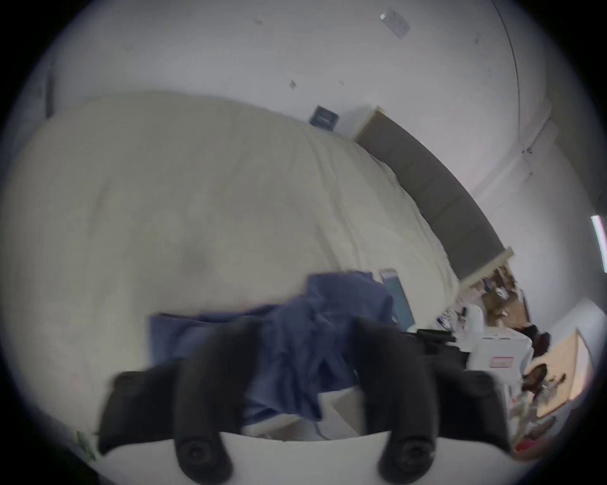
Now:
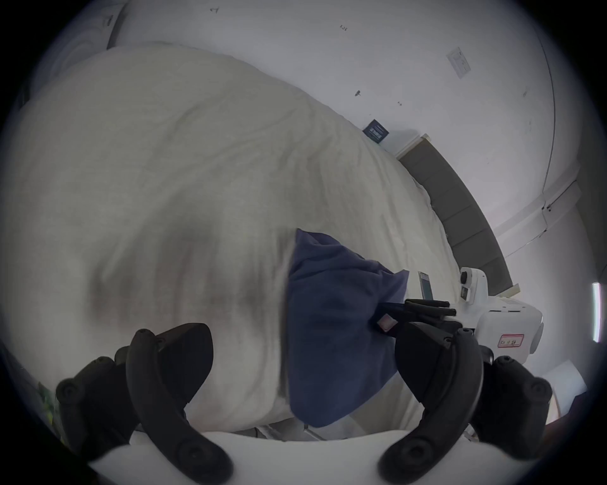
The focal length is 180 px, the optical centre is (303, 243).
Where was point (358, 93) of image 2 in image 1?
[292, 84]
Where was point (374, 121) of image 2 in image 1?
[318, 108]
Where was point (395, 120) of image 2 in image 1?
[342, 100]
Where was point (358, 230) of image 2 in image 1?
[278, 258]
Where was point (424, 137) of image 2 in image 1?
[377, 110]
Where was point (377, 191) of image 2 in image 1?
[315, 194]
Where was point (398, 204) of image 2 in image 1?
[348, 198]
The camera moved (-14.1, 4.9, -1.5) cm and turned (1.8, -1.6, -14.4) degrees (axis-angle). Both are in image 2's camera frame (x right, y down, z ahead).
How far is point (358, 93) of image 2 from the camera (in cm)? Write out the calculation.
In image 1: (292, 84)
Lens distortion: too large to triangulate
Estimated depth ~ 81.3 cm
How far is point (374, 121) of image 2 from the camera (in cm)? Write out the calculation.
In image 1: (318, 108)
Lens distortion: too large to triangulate
Estimated depth ~ 99.0 cm
